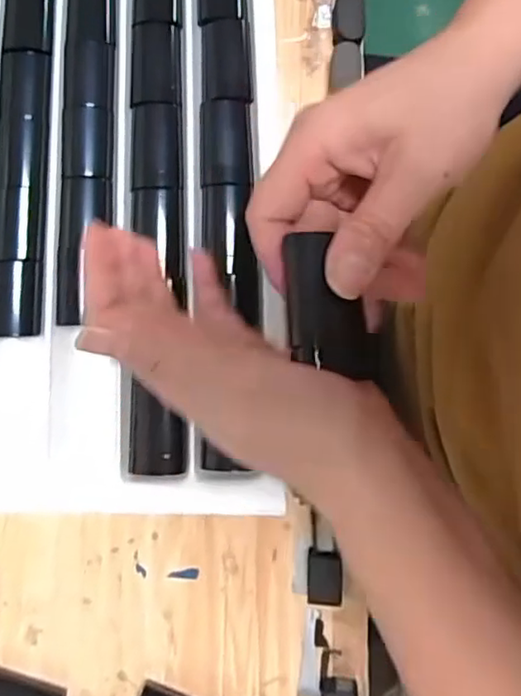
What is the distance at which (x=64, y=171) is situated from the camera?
37.2cm

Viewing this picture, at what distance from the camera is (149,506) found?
0.379 meters

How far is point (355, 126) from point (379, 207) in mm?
33

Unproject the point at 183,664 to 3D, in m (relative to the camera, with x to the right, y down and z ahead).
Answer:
(-0.046, 0.174, 0.401)

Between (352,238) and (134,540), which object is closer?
(352,238)

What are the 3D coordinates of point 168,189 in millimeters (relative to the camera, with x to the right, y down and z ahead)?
(-59, -102, 372)

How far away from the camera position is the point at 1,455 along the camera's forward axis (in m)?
0.386

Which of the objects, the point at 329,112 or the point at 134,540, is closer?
the point at 329,112

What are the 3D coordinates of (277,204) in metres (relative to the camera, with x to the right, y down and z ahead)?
(0.007, -0.061, 0.244)

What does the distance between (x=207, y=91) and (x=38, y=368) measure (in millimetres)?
207

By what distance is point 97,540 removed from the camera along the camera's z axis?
0.404 metres

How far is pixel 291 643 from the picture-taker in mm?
400

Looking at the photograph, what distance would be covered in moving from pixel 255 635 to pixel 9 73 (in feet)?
1.253

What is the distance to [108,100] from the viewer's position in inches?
14.91

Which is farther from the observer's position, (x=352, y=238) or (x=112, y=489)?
(x=112, y=489)

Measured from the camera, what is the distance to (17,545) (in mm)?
406

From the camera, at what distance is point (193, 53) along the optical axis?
1.233ft

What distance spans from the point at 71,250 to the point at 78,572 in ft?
0.637

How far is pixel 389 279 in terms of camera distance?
0.885ft

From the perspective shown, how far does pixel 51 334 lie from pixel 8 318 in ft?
0.092

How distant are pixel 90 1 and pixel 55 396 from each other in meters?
0.265
